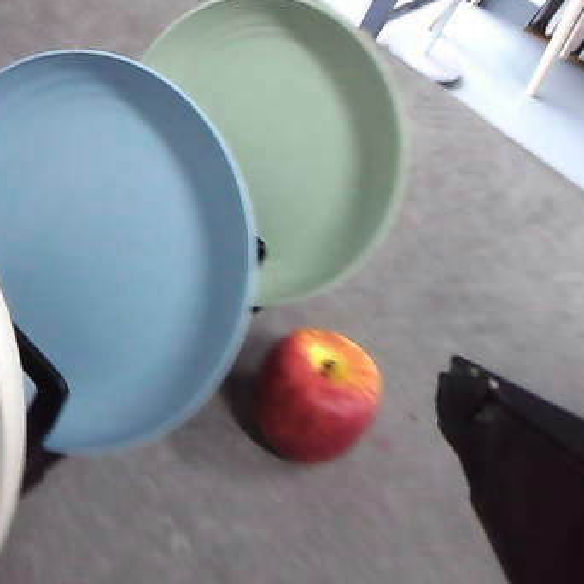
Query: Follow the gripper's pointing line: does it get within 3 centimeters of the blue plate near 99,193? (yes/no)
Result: no
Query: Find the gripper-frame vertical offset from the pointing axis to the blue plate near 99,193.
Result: 5.2 centimeters down
